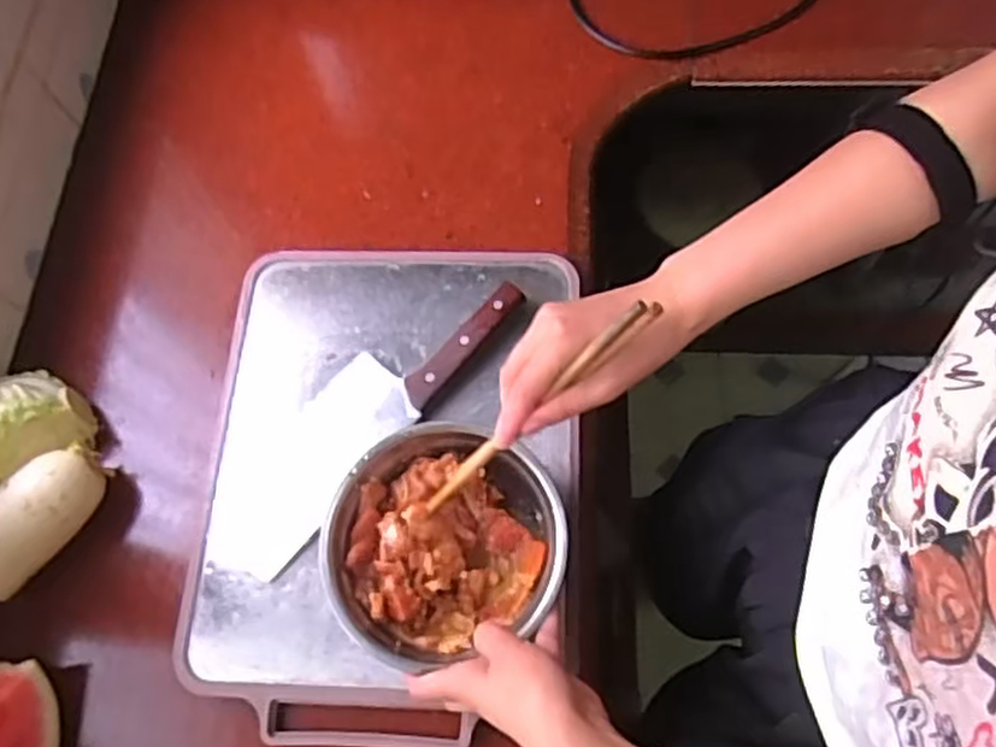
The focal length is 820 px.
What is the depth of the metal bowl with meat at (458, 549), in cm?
57.4
